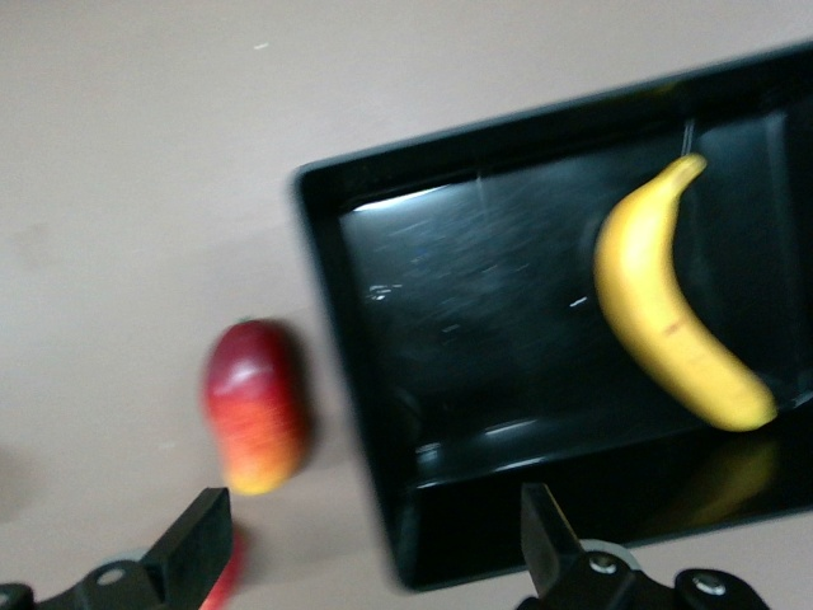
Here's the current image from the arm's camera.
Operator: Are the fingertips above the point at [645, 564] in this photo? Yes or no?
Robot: Yes.
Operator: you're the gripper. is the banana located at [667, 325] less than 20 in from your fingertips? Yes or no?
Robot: Yes.
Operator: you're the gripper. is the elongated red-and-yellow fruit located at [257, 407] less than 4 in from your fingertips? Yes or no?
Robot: No.
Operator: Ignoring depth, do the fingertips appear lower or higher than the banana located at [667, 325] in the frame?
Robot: Lower.
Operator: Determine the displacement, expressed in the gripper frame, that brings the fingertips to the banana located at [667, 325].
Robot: 6.9 in right, then 1.5 in up, then 6.0 in forward.
